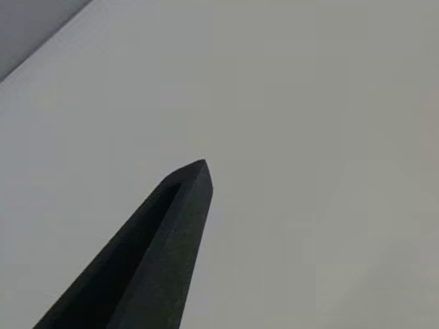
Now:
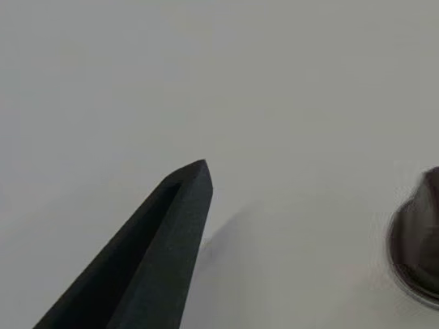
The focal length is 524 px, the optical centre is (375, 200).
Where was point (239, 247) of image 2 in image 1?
[404, 71]
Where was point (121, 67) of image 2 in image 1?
out of view
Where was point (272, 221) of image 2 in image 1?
[419, 56]
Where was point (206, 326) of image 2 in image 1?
[397, 106]
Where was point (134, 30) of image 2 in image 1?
out of view
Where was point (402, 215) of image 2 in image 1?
out of view
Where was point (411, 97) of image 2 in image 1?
out of view
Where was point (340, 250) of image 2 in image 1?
out of view
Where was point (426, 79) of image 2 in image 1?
out of view
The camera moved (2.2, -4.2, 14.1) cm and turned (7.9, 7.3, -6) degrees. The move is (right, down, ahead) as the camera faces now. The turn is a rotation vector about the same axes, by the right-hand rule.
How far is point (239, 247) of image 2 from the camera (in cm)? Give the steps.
Same point in image 1: (404, 71)
Lens distortion: small
Corrected for the turn = (404, 71) rotated by (-7.9, -7.3, 6) degrees = (347, 146)
Shift in x = 347 - 239 = 108 px
Pixels from centre = 347 - 375 = -28 px
Depth = (focal length * move right - pixels from centre * move ahead) / shift = (524 * 2.2 - (-28) * 14.1) / 108 = (1152.8 - (-394.8)) / 108 = 1547.6 / 108 = 14.3 cm
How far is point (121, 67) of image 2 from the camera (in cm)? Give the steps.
Same point in image 1: out of view, so can't triangulate
Depth by eye ~ 18.0 cm
